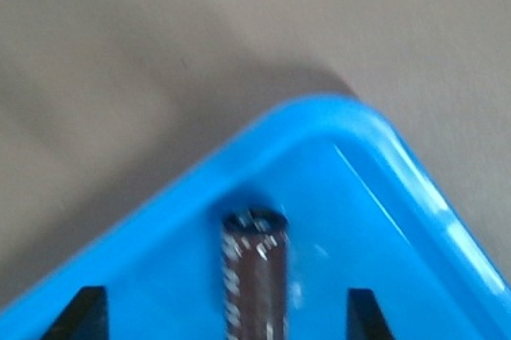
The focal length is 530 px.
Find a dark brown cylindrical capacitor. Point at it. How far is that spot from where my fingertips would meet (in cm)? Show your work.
Where the fingertips would meet: pixel (226, 326), depth ≈ 16.4 cm
Dark brown cylindrical capacitor: pixel (256, 230), depth ≈ 22.4 cm
Ahead = object depth − fingertip depth = 22.4 − 16.4 = 6.0 cm
Right of the fingertips ≈ 0.9 cm
Down from the fingertips ≈ -1.8 cm
Total distance = √(ahead² + right² + down²) = √(6.0² + 0.9² + (-1.8)²) = 6.3 cm
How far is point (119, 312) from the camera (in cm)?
25.9
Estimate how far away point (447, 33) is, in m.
0.226
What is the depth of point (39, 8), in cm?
22.3
